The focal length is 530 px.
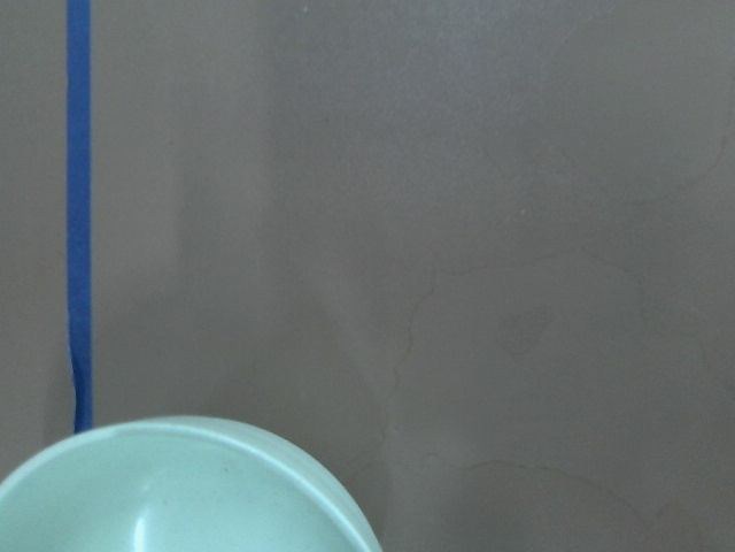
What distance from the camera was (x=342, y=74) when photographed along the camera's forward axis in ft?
0.611

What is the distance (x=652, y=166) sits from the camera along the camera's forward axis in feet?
0.585

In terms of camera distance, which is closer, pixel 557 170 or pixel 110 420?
pixel 557 170

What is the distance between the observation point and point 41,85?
19.5cm

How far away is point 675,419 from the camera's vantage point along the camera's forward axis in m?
0.179

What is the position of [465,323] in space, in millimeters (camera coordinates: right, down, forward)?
(34, 17, 184)

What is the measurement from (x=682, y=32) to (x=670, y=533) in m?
0.170

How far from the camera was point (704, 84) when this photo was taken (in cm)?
17.6

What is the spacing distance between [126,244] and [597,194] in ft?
0.552

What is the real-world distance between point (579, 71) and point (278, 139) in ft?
0.348

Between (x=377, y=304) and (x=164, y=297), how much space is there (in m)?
0.078

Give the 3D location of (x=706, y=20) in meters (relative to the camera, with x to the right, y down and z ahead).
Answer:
(0.114, -0.085, 0.176)

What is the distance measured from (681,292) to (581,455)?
0.065 metres

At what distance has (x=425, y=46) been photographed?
0.184 meters

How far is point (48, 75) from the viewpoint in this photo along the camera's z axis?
0.195 meters

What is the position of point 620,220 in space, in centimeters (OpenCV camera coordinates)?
(8.6, -1.8, 18.0)

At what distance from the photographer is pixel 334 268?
0.188 meters

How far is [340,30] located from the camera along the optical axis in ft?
0.613

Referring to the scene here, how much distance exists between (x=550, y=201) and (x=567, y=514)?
0.354ft
